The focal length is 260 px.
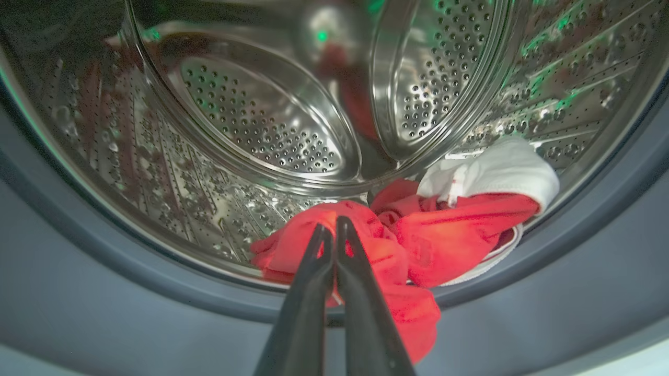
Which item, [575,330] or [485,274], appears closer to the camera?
[575,330]

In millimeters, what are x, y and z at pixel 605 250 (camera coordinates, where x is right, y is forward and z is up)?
(137, 123, -35)

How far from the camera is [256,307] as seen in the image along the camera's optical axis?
0.632 ft

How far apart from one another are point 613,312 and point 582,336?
0.064 feet

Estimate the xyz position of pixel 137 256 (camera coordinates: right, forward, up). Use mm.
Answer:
(-131, 163, -49)

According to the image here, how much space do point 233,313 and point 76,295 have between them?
9.3cm

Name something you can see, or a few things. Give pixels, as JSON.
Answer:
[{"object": "steel drum", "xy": [251, 115]}]

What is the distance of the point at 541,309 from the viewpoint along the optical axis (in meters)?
0.139

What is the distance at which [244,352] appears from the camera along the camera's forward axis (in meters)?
0.163

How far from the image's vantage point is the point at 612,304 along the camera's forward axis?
0.113 meters

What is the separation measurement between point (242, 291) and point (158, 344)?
0.065 meters

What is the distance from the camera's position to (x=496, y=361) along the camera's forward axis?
0.470ft

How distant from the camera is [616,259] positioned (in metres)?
0.116

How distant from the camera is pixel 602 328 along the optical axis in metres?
0.114

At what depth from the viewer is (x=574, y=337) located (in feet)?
0.402

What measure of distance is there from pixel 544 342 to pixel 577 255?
0.051 m

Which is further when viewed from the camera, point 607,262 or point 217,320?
point 217,320
